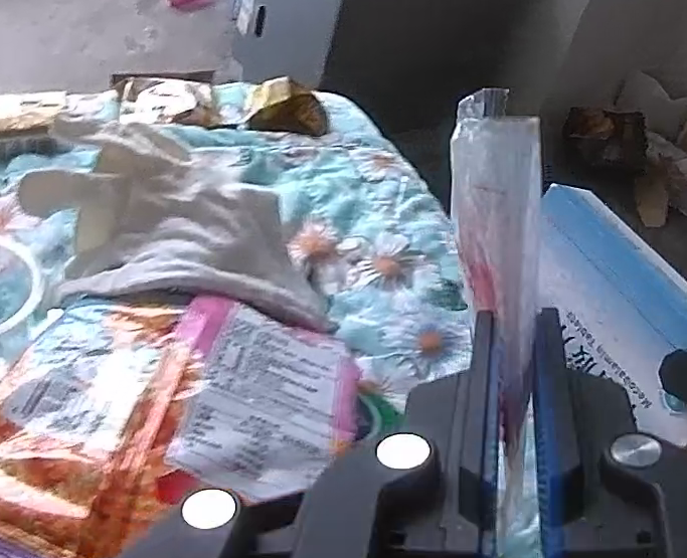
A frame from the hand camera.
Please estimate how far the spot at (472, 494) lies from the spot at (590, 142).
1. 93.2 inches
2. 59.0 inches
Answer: 2
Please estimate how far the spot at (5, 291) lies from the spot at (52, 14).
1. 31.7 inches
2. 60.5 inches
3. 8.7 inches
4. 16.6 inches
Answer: 2
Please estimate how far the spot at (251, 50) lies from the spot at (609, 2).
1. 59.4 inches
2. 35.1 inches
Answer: 2
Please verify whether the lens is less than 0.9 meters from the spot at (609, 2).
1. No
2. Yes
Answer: 1
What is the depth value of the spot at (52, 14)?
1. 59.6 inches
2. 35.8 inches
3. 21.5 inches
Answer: 1
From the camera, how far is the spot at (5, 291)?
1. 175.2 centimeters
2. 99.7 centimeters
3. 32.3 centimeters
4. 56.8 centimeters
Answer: 3
